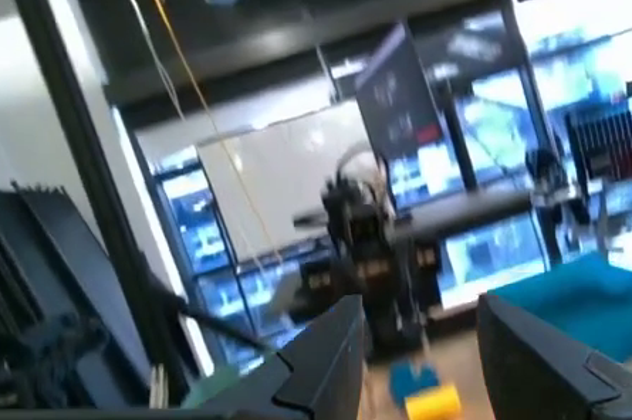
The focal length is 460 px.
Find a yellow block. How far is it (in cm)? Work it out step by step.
Pixel: (435, 405)
Edges: (408, 414), (458, 397)
Size in pixels = √((458 − 408)² + (414 − 397)²) = 53 px
Physical size ≈ 6.1 cm
Depth = focal length × physical size ÷ size in pixels = 460 × 6.1 ÷ 53 = 52.9 cm
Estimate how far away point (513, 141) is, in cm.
349.6
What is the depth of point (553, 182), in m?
2.915
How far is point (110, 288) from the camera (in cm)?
293.1
